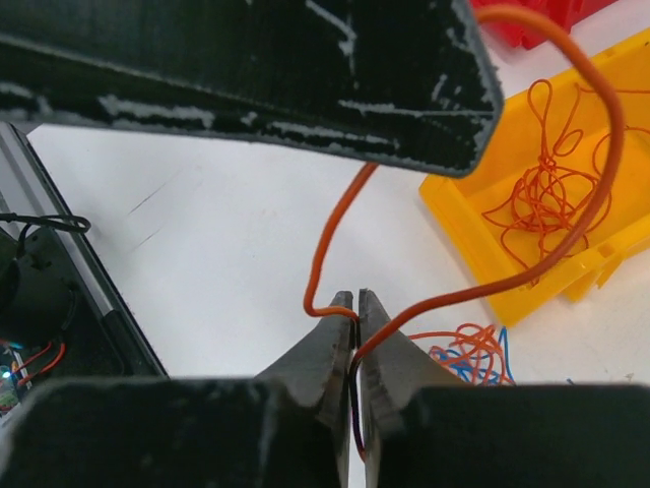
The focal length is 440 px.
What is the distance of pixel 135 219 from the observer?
0.427 metres

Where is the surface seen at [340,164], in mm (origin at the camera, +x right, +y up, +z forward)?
(13, 71, 387)

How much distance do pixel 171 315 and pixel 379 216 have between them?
189mm

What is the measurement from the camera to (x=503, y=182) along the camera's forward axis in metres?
0.331

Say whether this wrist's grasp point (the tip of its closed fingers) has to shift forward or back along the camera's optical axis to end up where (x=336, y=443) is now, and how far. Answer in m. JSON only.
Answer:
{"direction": "back", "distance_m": 0.100}

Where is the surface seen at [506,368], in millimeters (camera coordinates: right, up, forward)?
(118, -81, 276)

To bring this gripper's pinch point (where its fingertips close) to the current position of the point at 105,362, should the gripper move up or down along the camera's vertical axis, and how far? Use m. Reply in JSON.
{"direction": "down", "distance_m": 0.077}

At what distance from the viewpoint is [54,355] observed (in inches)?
14.59

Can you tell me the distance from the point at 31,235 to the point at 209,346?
0.785 ft

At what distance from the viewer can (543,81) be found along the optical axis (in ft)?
0.847

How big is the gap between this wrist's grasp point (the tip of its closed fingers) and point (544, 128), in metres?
0.199

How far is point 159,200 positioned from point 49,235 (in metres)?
0.117

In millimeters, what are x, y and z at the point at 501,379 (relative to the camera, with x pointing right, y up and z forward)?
(114, -88, 275)

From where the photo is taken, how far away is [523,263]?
0.298 m

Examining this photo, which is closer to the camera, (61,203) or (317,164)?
(317,164)

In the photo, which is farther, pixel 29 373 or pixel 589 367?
pixel 29 373

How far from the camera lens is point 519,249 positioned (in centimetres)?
30.4

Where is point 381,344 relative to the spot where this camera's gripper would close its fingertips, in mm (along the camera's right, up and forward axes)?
(4, -5, -54)

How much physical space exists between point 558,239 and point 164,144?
383 mm

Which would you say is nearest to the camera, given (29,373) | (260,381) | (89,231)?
(260,381)

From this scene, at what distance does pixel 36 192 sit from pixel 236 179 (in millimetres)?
239

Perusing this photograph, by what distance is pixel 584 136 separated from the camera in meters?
0.320

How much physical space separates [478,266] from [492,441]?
26.4 centimetres

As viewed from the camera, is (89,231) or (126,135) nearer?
(89,231)

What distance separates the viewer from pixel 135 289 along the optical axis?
39.0cm

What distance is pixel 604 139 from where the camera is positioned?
32.0cm

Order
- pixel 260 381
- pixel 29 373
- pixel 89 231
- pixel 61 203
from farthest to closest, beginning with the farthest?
1. pixel 61 203
2. pixel 89 231
3. pixel 29 373
4. pixel 260 381
